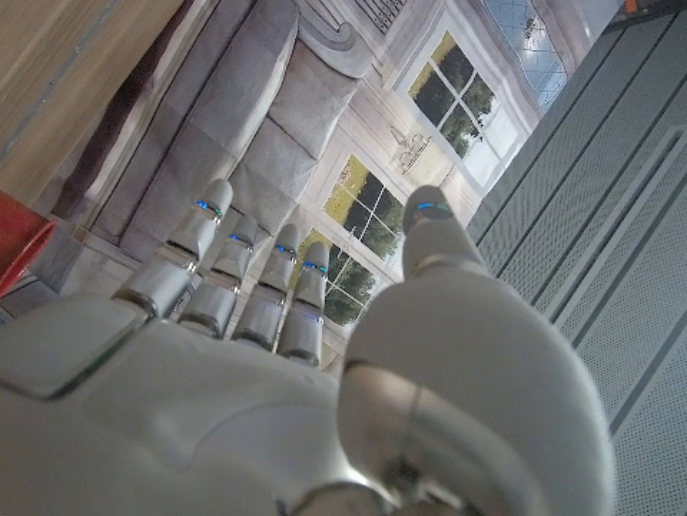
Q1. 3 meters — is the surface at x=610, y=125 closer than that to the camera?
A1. Yep.

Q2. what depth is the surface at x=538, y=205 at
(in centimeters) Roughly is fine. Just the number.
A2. 169

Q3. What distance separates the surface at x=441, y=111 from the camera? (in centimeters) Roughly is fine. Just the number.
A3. 85

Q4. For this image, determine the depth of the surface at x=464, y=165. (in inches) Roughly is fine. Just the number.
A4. 37

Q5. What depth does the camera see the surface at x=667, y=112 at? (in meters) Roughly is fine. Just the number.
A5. 1.57

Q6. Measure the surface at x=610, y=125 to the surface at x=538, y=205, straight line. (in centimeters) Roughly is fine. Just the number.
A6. 45

